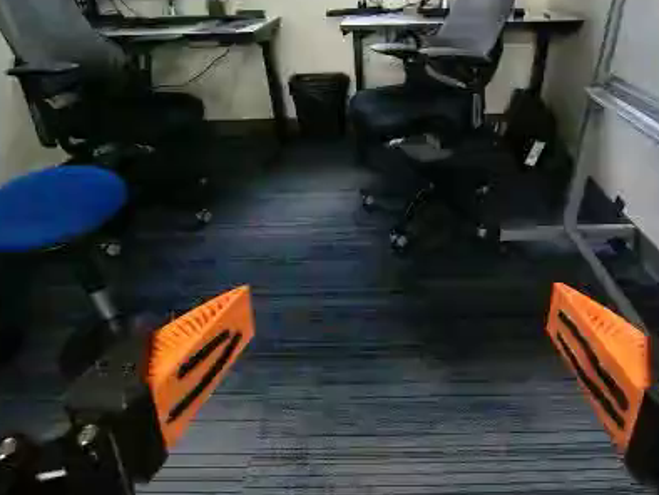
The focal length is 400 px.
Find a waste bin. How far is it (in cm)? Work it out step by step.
Position in the image: (318, 92)
Endpoints: (318, 74), (318, 137)
Apparent size = 137 - 74 = 63 px
Actual size ≈ 40.3 cm
Distance = focal length · actual size / apparent size = 400 · 40.3 / 63 = 255.9 cm
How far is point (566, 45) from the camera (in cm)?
226.9
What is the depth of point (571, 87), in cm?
222.4
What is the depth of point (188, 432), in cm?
102.9
